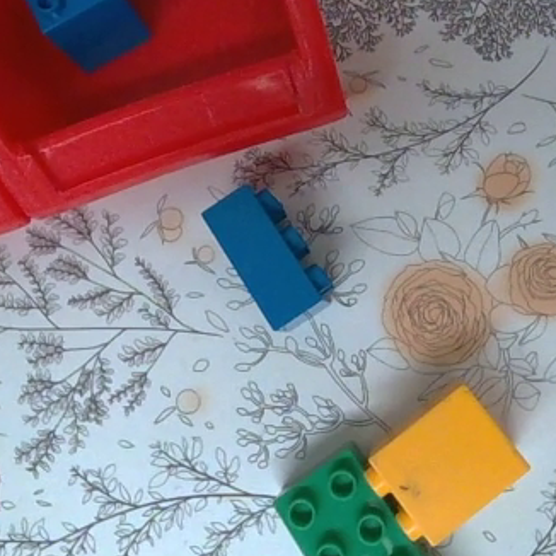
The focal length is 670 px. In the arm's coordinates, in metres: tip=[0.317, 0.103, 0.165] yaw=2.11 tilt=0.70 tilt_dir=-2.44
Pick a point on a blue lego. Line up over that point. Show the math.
Blue lego: pixel (265, 246)
Spot straight below the gripper: (379, 399)
Error right in the image: about -0.034 m
Error up in the image: about 0.052 m
Image right, in the arm's axes = (cos(yaw), sin(yaw)) = (cos(2.11), sin(2.11)) = (-0.513, 0.858)
Image up, in the arm's axes = (-sin(yaw), cos(yaw)) = (-0.858, -0.513)
Move = error right * image right + error up * image up = -0.034 * (-0.513, 0.858) + 0.052 * (-0.858, -0.513) = (-0.027, -0.056) m
New position = tip + move = (0.317, 0.103) + (-0.027, -0.056) = (0.290, 0.047) m
Distance to move = sqrt((-0.027)^2 + (-0.056)^2) = 0.062 m
Lined up before moving (within 0.02 m)? 0.062 >= 0.02, so no
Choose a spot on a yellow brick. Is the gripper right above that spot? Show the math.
Yellow brick: pixel (454, 459)
Spot straight below the gripper: (379, 399)
Error right in the image: about 0.024 m
Error up in the image: about -0.016 m
Image right, in the arm's axes = (cos(yaw), sin(yaw)) = (cos(2.11), sin(2.11)) = (-0.513, 0.858)
Image up, in the arm's axes = (-sin(yaw), cos(yaw)) = (-0.858, -0.513)
Move = error right * image right + error up * image up = 0.024 * (-0.513, 0.858) + (-0.016) * (-0.858, -0.513) = (0.001, 0.029) m
New position = tip + move = (0.317, 0.103) + (0.001, 0.029) = (0.318, 0.132) m
Distance to move = sqrt(0.001^2 + 0.029^2) = 0.029 m
Lined up (within 0.02 m)? 0.029 >= 0.02, so no
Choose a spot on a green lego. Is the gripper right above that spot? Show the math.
Green lego: pixel (355, 548)
Spot straight below the gripper: (379, 399)
Error right in the image: about -0.008 m
Error up in the image: about -0.045 m
Image right, in the arm's axes = (cos(yaw), sin(yaw)) = (cos(2.11), sin(2.11)) = (-0.513, 0.858)
Image up, in the arm's axes = (-sin(yaw), cos(yaw)) = (-0.858, -0.513)
Move = error right * image right + error up * image up = -0.008 * (-0.513, 0.858) + (-0.045) * (-0.858, -0.513) = (0.043, 0.016) m
New position = tip + move = (0.317, 0.103) + (0.043, 0.016) = (0.360, 0.119) m
Distance to move = sqrt(0.043^2 + 0.016^2) = 0.046 m
Lined up (within 0.02 m)? 0.046 >= 0.02, so no
